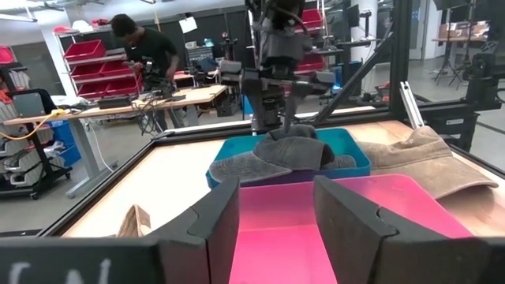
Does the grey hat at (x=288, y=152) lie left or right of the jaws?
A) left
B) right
B)
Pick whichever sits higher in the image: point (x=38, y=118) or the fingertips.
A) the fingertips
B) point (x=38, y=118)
B)
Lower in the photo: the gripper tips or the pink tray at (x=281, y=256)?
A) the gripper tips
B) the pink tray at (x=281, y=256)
B)
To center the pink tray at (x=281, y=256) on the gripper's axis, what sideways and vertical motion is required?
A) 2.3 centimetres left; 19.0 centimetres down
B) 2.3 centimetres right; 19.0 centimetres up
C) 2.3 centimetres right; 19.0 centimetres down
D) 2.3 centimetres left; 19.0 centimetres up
C)
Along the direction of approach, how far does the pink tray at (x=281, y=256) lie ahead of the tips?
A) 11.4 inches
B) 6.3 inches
B)
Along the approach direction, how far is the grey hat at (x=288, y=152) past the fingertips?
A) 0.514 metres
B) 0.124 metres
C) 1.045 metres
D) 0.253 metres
D)
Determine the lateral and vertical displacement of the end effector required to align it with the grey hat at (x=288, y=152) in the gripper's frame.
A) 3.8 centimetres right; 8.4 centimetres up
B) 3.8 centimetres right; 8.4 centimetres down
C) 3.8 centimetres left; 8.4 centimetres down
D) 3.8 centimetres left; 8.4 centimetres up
B)
